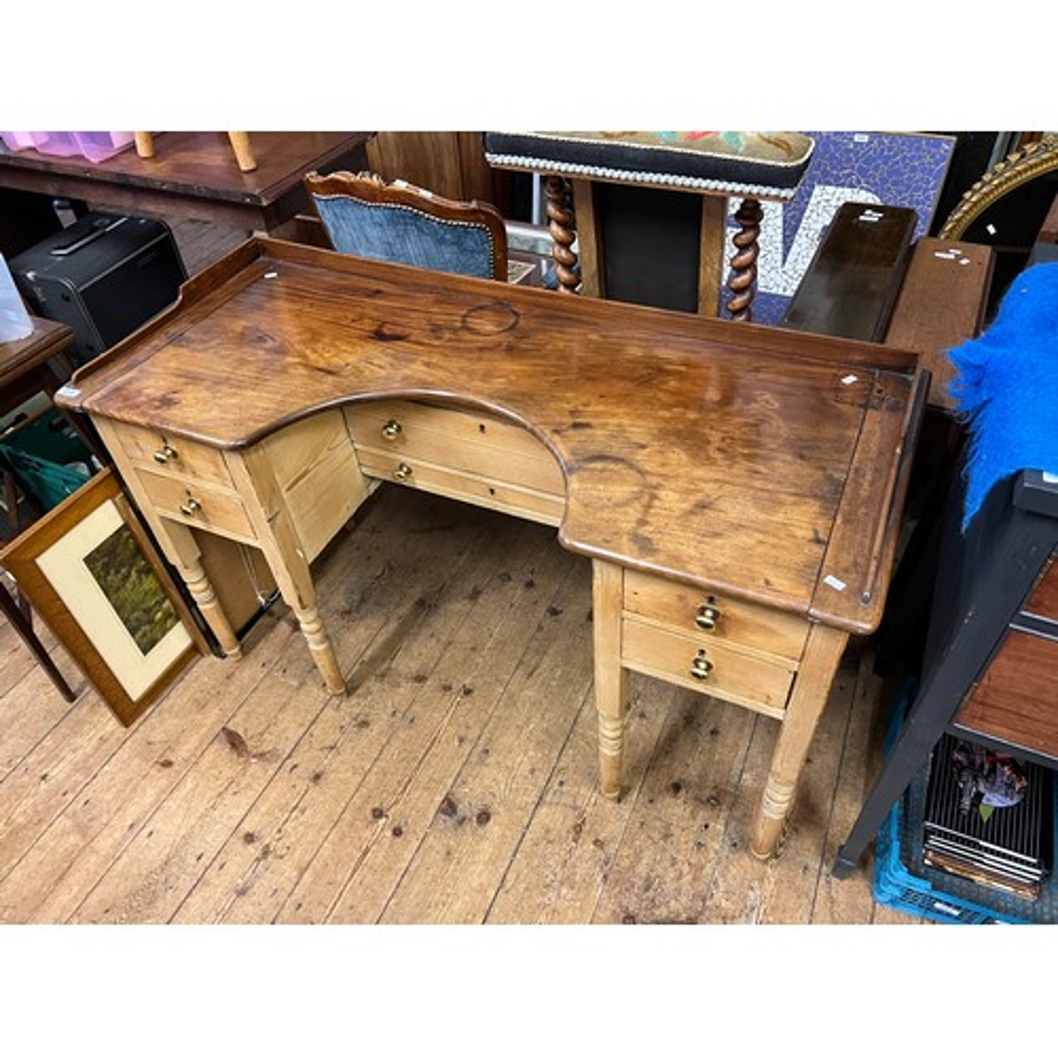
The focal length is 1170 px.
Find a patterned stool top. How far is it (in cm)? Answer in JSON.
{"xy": [663, 157], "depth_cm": 214.7}
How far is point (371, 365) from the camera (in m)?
2.281
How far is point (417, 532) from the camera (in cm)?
314.4
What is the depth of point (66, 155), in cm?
306.1
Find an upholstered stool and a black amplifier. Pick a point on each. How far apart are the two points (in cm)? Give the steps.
Upholstered stool: at (650, 212), depth ≈ 235.8 cm
Black amplifier: at (102, 278), depth ≈ 330.2 cm
Difference in the image plane ≈ 145.0 cm
Depth difference = 330.2 - 235.8 = 94.4 cm
Distance = √(difference in the image plane² + depth difference²) = √(145.0² + 94.4²) = 173.0 cm
